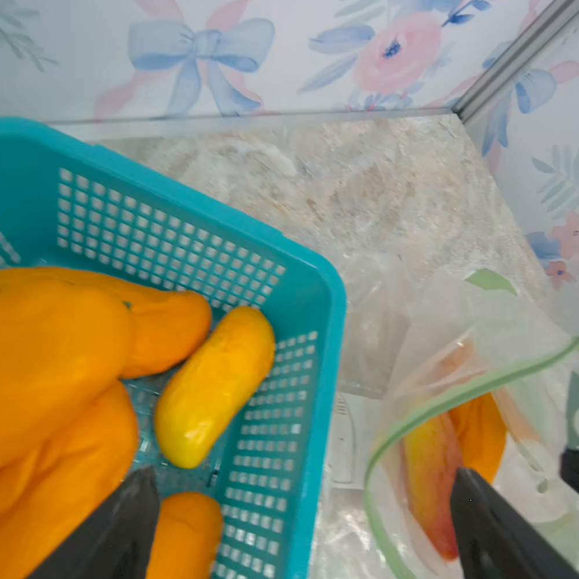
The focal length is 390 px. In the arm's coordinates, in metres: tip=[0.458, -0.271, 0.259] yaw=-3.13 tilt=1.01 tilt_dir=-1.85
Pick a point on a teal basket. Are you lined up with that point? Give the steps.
Teal basket: at (21, 196)
Spot straight below the gripper: (174, 482)
Error right in the image: about -0.133 m
Error up in the image: about 0.160 m
Image right, in the arm's axes = (cos(yaw), sin(yaw)) = (cos(-3.13), sin(-3.13)) = (-1.000, -0.012)
Image up, in the arm's axes = (-sin(yaw), cos(yaw)) = (0.012, -1.000)
Move = error right * image right + error up * image up = -0.133 * (-1.000, -0.012) + 0.160 * (0.012, -1.000) = (0.135, -0.158) m
New position = tip + move = (0.458, -0.271) + (0.135, -0.158) = (0.593, -0.429) m
Distance to move = sqrt(0.135^2 + (-0.158)^2) = 0.208 m
Lined up (within 0.02 m)? 0.208 >= 0.02, so no
